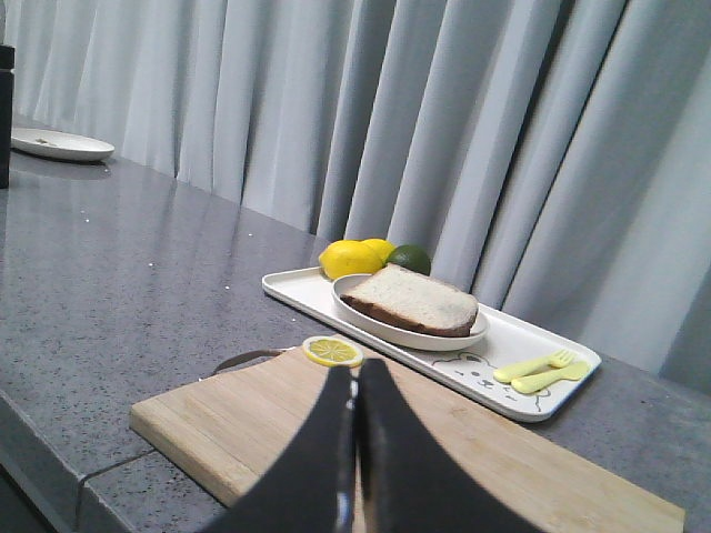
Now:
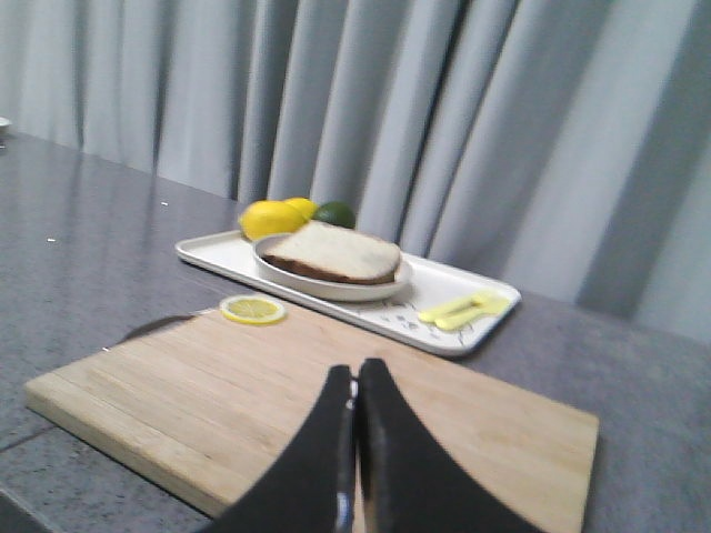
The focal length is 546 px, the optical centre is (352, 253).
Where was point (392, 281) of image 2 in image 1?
[468, 334]
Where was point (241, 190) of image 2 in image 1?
[322, 226]
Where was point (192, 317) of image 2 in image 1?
[277, 353]
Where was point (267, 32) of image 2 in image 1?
[360, 80]
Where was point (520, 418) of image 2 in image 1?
[601, 498]
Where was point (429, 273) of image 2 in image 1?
[506, 328]
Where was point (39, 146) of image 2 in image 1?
[140, 170]
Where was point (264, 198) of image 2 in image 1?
[344, 236]
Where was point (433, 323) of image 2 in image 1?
[509, 383]
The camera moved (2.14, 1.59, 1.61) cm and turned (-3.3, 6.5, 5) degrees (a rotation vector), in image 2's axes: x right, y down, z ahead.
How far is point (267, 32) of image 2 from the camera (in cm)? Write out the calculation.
Same point in image 1: (360, 80)
Lens distortion: small
Corrected for the turn = (360, 80) rotated by (3.3, -6.5, -5) degrees = (281, 46)
Parallax in x = 281 - 267 = 14 px
Pixels from centre = 281 - 352 = -71 px
Depth = (focal length * move right - pixels from centre * move ahead) / parallax = (546 * 2.14 - (-71) * 1.61) / 14 = (1168.44 - (-114.31)) / 14 = 1282.75 / 14 = 91.6 cm
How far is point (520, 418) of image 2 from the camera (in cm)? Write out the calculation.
Same point in image 1: (601, 498)
Lens distortion: small
Corrected for the turn = (601, 498) rotated by (3.3, -6.5, -5) degrees = (542, 433)
Parallax in x = 542 - 520 = 22 px
Pixels from centre = 542 - 352 = 190 px
Depth = (focal length * move right - pixels from centre * move ahead) / parallax = (546 * 2.14 - 190 * 1.61) / 22 = (1168.44 - 305.9) / 22 = 862.54 / 22 = 39.2 cm
